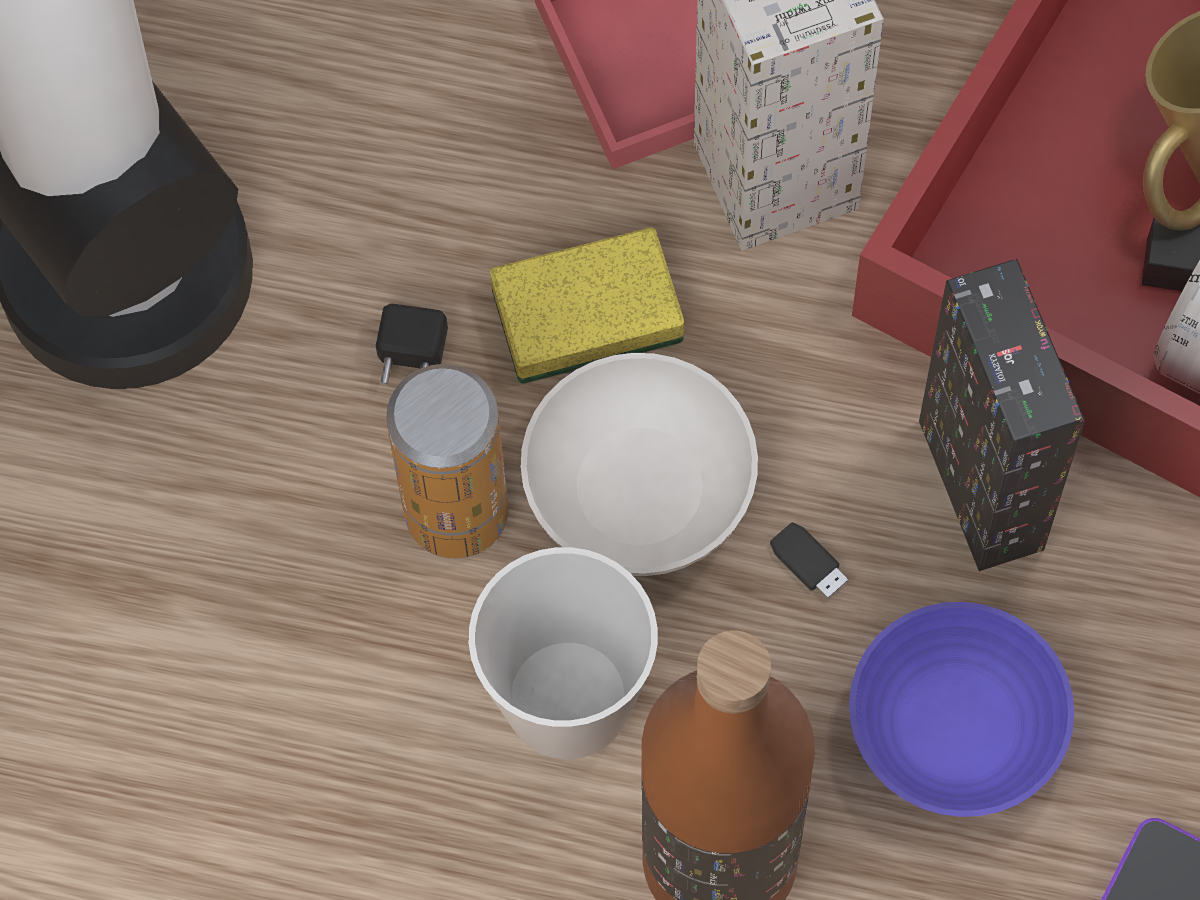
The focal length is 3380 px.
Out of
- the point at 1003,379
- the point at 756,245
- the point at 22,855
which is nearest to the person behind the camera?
the point at 1003,379

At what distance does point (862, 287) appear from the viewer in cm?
172.2

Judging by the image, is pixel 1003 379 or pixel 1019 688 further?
pixel 1019 688

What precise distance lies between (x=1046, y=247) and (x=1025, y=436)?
0.816 feet

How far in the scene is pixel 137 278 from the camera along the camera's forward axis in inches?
65.14

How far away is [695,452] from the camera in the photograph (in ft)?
5.665

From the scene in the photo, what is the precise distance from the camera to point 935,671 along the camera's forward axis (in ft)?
5.519

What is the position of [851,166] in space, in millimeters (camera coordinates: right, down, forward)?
(129, -145, 1729)

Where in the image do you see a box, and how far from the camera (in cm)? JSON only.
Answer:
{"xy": [784, 109], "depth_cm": 163.9}

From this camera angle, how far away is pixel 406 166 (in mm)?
1795

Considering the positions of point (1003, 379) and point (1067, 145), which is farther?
point (1067, 145)

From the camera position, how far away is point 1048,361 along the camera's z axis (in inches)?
61.34

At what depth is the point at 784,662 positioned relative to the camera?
5.543 feet

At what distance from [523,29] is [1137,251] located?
0.350 meters

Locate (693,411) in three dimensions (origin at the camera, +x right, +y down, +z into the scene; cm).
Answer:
(4.8, -2.0, 172.5)

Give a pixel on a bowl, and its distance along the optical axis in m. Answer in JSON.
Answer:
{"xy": [640, 462], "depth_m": 1.726}

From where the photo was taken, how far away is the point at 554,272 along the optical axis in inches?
68.62

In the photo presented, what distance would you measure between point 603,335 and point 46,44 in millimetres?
375

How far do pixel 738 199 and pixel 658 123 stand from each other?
0.091m
